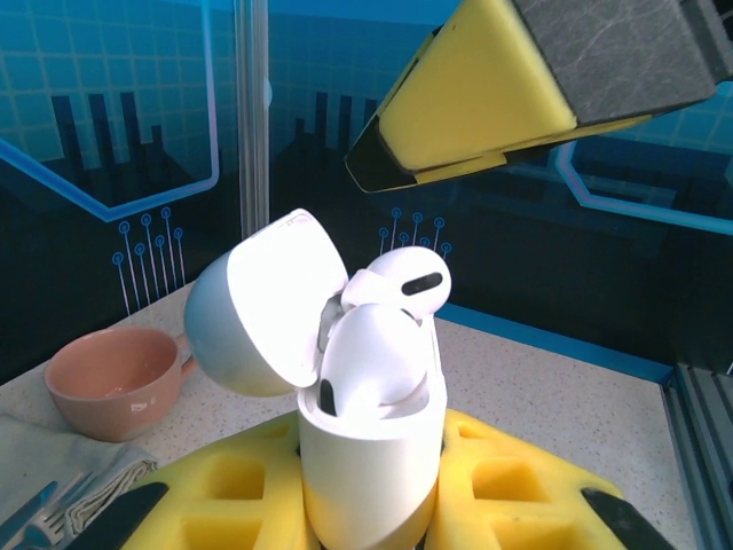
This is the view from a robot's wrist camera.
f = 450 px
**i need the depth for the point at (164,425)
[1] 273 millimetres
[2] 783 millimetres
[3] 462 millimetres
[4] 1326 millimetres**
3

**Give me the range from the camera to the point at (558,485).
[1] 39 millimetres
[2] 60 millimetres
[3] 16 millimetres
[4] 25 millimetres**
2

**Check whether the charging case at pixel (372,458) lies at a greater depth than the point at (369,72).
[1] Yes
[2] No**
2

**Is the point at (529,99) more in the foreground than the pink mug at pixel (115,384)?
[1] No
[2] Yes**
2

